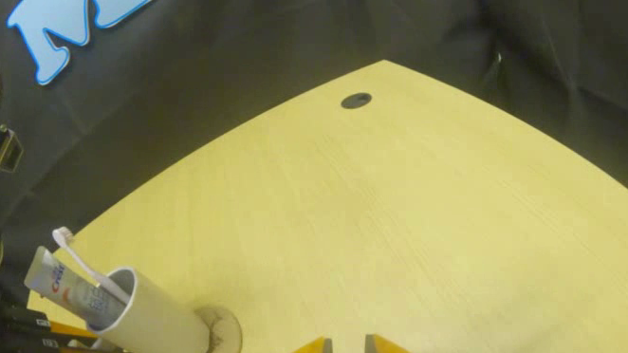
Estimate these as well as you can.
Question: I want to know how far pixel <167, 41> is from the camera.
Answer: 516 millimetres.

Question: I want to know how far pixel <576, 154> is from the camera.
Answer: 257 millimetres.

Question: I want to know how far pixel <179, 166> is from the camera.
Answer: 653 millimetres.

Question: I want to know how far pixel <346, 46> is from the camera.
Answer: 624 millimetres.

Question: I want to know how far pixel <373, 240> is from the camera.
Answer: 283 millimetres.

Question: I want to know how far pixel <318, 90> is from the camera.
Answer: 680 millimetres.

